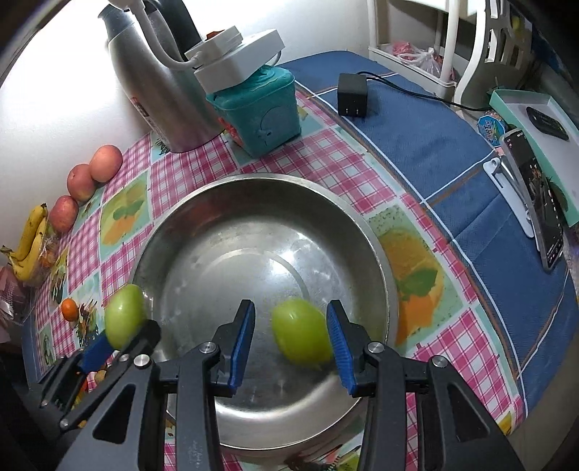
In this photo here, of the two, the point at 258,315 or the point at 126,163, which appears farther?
the point at 126,163

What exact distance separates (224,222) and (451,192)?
239 mm

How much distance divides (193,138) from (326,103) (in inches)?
7.62

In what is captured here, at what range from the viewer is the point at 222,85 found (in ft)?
0.508

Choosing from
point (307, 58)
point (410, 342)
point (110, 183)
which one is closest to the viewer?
point (410, 342)

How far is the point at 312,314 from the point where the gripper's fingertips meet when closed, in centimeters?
1.4

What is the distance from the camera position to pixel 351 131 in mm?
234

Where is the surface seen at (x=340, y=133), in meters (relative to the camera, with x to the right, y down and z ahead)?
(0.062, -0.140, 0.236)

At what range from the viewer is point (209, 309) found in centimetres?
18.9

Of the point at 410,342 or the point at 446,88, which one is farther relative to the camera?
the point at 446,88

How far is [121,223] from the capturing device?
254 millimetres

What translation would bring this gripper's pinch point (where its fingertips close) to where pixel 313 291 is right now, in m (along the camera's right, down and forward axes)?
(0.019, -0.002, 0.048)

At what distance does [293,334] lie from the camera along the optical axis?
0.126 m

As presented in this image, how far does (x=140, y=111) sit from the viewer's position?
0.667 ft

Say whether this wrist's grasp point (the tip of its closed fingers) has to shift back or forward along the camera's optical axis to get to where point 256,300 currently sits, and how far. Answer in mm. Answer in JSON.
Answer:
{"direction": "forward", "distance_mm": 55}

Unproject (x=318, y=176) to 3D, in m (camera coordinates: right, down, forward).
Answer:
(0.030, -0.075, 0.218)

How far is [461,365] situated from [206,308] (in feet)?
0.771

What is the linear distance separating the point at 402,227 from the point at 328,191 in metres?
0.077

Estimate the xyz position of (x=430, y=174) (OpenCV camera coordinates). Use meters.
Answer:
(0.153, -0.081, 0.195)

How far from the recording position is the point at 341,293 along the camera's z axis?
0.559 ft

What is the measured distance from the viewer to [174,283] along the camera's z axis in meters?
0.202

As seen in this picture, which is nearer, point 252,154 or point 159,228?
point 159,228

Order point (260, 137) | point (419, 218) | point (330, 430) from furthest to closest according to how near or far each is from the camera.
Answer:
point (260, 137), point (419, 218), point (330, 430)

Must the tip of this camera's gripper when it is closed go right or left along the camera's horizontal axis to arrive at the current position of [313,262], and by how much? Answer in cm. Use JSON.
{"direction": "right", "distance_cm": 2.0}

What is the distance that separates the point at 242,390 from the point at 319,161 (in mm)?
237

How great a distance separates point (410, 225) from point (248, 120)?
0.183m

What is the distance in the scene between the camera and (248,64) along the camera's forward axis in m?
0.147
